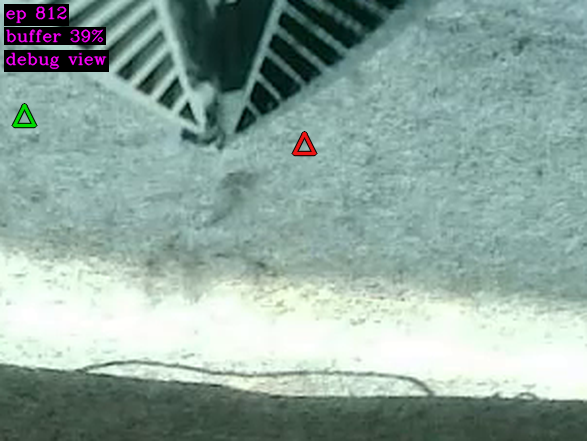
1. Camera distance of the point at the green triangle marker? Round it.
Its depth is about 26 centimeters.
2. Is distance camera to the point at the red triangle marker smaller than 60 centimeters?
Yes.
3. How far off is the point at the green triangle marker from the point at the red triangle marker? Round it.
Just about 9 centimeters.
